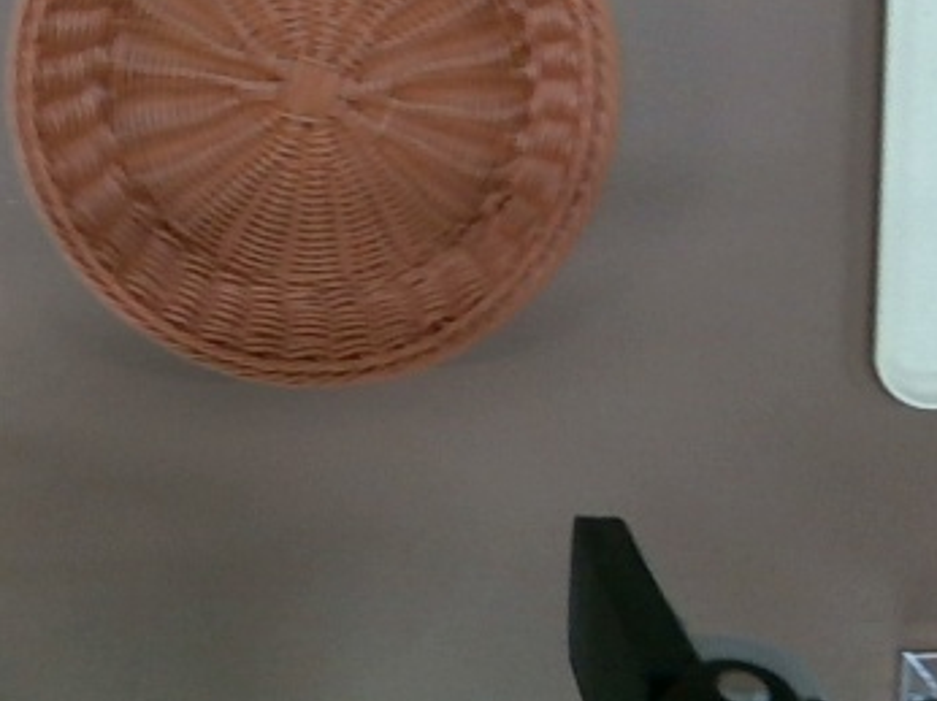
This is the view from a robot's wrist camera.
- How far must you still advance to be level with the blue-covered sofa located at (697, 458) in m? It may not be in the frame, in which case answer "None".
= None
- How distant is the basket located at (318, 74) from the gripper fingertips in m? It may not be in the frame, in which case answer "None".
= 0.399
